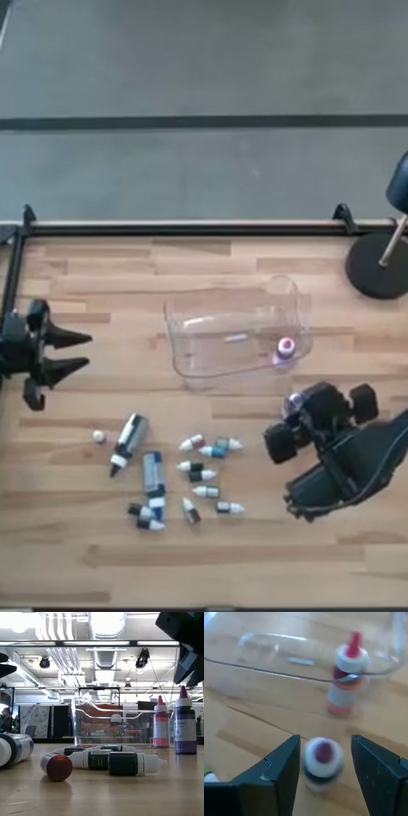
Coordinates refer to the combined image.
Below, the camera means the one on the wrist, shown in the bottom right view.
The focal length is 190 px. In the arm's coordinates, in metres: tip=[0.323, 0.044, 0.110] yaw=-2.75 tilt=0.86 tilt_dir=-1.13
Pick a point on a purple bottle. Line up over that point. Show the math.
Purple bottle: at (323, 760)
Going straight down, the gripper lands at: (329, 755)
Error right in the picture ≈ -0.004 m
Error up in the picture ≈ -0.003 m
Picture right, in the arm's axes = (cos(yaw), sin(yaw)) = (cos(-2.75), sin(-2.75)) = (-0.924, -0.382)
Picture up, in the arm's axes = (-sin(yaw), cos(yaw)) = (0.382, -0.924)
Move = error right · picture right + error up · picture up = -0.004 · (-0.924, -0.382) + (-0.003) · (0.382, -0.924) = (0.003, 0.004) m
Goal = tip + move = (0.323, 0.044) + (0.003, 0.004) = (0.326, 0.048) m
Distance to move = √(0.003² + 0.004²) = 0.005 m
Lined up to begin with (within 0.02 m)? 0.005 < 0.02, so yes
